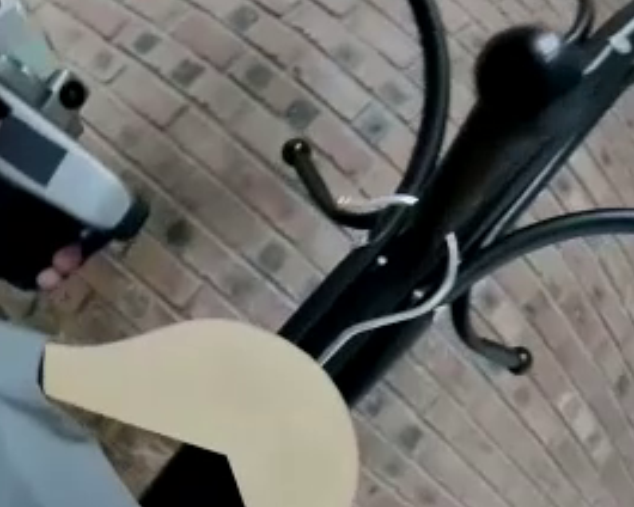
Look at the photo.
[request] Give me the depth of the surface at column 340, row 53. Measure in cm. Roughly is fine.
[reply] approx. 56 cm
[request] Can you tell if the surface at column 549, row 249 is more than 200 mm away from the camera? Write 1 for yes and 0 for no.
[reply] 1
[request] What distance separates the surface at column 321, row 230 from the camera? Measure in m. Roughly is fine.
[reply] approx. 0.54 m
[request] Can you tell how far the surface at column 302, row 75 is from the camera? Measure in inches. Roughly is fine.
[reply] approx. 22 in
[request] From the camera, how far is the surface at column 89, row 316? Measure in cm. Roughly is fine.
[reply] approx. 50 cm
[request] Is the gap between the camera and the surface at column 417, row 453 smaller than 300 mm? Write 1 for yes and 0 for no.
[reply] 0
